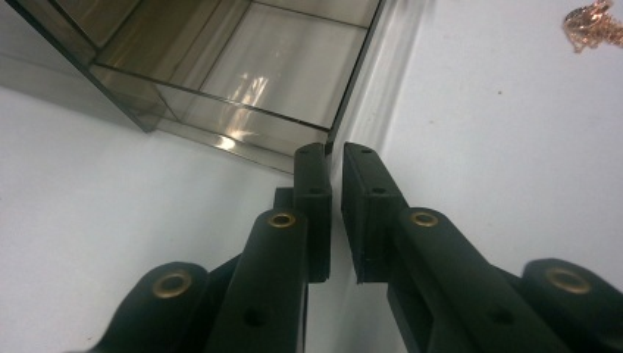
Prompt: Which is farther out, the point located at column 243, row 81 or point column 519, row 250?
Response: the point located at column 243, row 81

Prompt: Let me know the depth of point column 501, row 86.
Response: 0.131 meters

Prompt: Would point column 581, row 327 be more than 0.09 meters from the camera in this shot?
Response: no

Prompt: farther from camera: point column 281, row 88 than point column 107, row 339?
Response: yes

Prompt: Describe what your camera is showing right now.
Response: My dark gripper fingers are beside the corner of a see-through, smoky-tinted container with dividers on a white surface, with a small coppery metallic item off to one side.

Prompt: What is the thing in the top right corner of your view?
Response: A small, shiny, rose-gold bunch of what looks like chain jewelry

